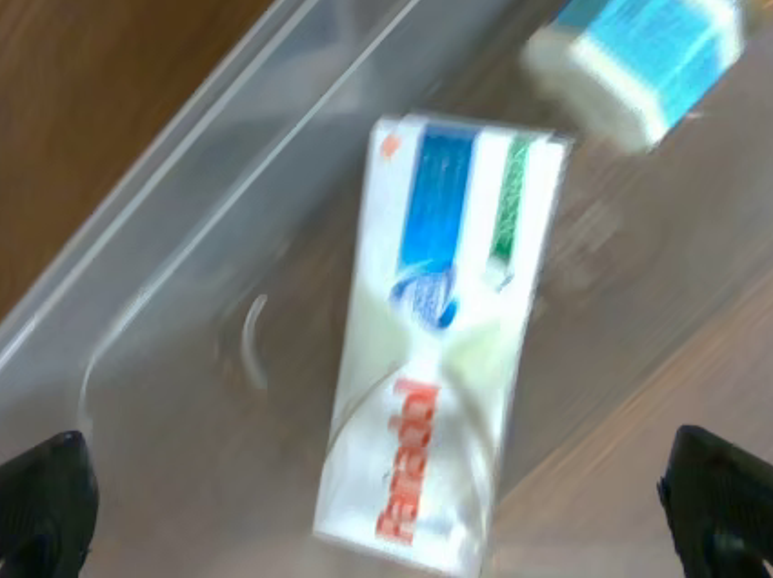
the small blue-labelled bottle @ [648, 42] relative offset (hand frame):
right by 0.063 m, then up by 0.056 m, then forward by 0.076 m
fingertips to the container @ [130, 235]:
0.152 m
